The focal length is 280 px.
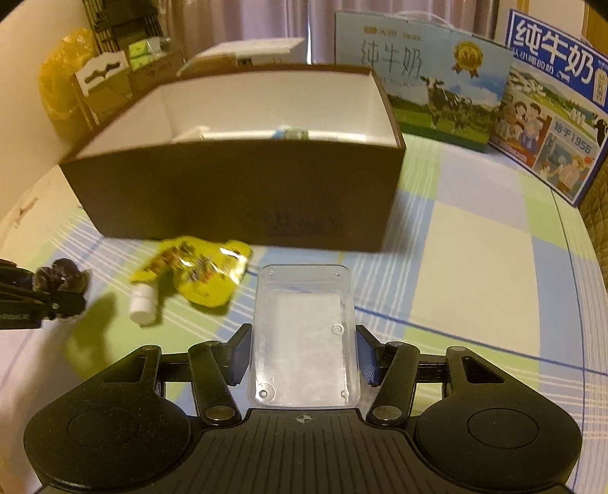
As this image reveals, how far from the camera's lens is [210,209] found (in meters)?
0.24

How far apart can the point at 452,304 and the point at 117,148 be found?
1.427ft

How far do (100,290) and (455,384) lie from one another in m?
0.32

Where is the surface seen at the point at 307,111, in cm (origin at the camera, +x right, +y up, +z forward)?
(0.6, 23.0, 38.7)

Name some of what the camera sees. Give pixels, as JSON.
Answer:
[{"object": "clear plastic case", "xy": [304, 334]}]

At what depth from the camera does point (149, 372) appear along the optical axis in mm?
69

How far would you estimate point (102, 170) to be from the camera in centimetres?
21.1

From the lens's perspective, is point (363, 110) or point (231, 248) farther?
point (363, 110)

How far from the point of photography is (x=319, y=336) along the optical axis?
127 millimetres

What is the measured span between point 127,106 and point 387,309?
415 mm

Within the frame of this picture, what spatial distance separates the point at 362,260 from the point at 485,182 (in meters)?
0.25

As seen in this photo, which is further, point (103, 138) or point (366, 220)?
point (103, 138)

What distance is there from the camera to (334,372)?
11.6 cm

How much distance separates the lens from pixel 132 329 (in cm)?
22.4

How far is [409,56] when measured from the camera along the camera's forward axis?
31.4 centimetres

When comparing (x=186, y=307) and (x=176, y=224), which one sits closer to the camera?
(x=186, y=307)

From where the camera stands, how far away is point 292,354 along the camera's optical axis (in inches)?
4.80

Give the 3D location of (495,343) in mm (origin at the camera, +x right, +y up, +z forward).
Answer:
(171, -72, 206)
